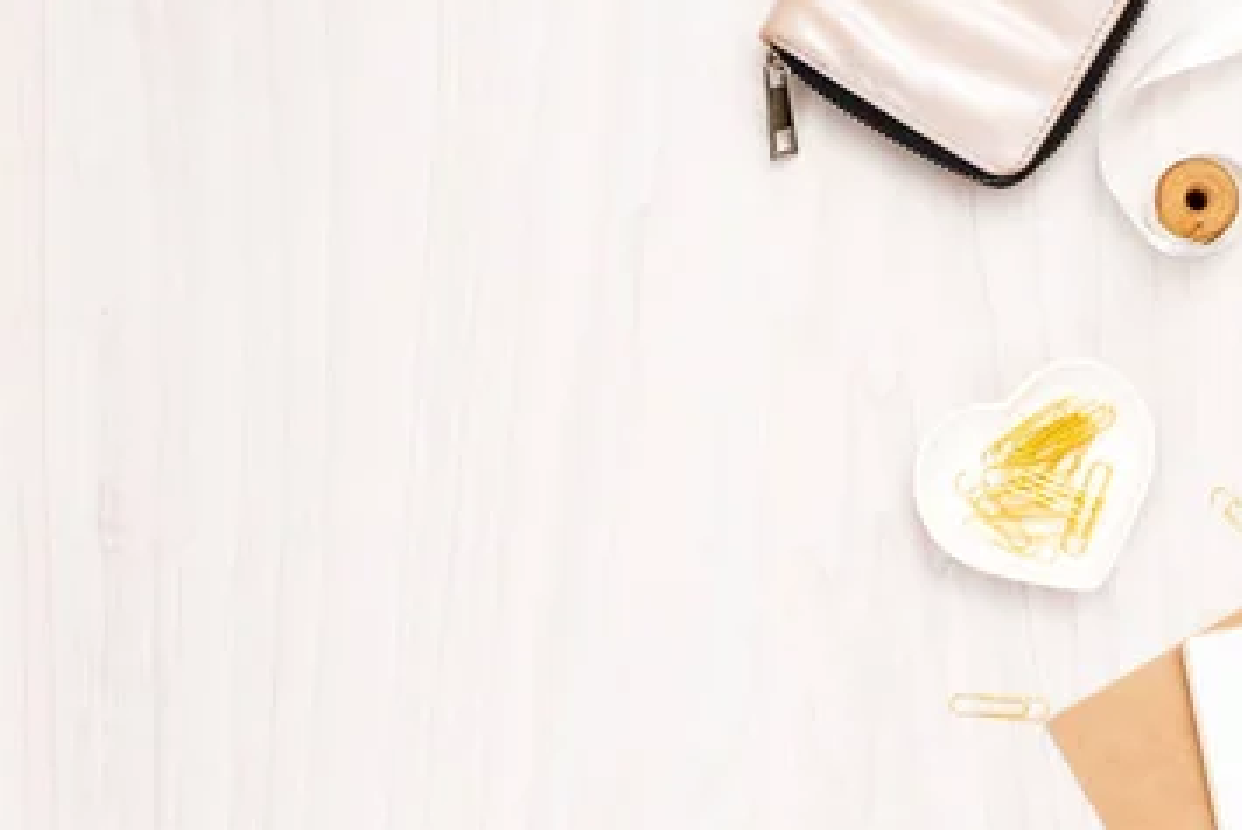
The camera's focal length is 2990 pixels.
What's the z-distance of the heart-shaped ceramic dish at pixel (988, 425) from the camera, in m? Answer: 0.989 metres.
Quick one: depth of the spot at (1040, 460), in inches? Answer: 38.9 inches.
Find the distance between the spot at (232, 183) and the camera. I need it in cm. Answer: 100.2 centimetres.
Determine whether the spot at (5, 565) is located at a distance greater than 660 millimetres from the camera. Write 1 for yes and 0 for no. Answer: 1
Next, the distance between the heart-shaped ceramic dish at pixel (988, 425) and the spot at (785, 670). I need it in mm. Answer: 106 millimetres.
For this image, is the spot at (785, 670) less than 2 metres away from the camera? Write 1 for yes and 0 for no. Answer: 1
